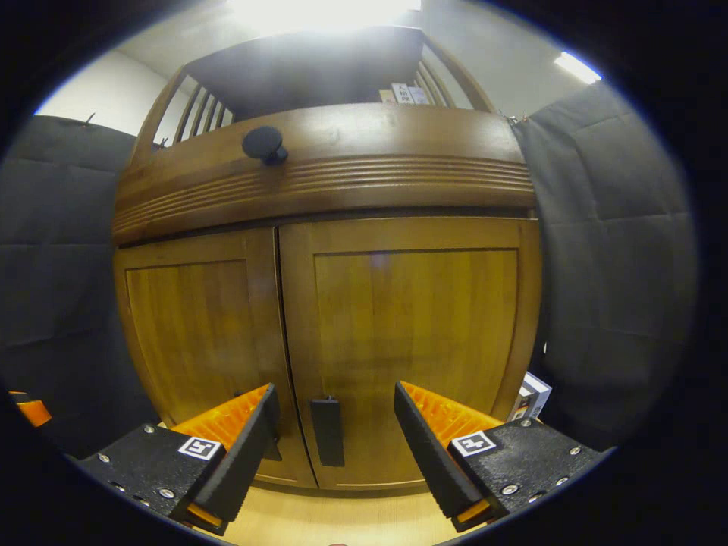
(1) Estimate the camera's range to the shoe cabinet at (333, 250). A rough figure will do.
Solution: approximately 9 inches
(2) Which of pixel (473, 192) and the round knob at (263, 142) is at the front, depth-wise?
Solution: the round knob at (263, 142)
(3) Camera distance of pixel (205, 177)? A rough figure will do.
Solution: approximately 9 inches
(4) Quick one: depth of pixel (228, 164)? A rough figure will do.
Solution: approximately 8 inches
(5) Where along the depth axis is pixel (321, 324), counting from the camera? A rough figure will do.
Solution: approximately 9 inches
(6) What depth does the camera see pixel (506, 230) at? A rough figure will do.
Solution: approximately 9 inches
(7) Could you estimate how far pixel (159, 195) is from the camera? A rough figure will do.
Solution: approximately 9 inches
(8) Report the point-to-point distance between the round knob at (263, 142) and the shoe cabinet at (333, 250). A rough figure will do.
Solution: approximately 5 inches
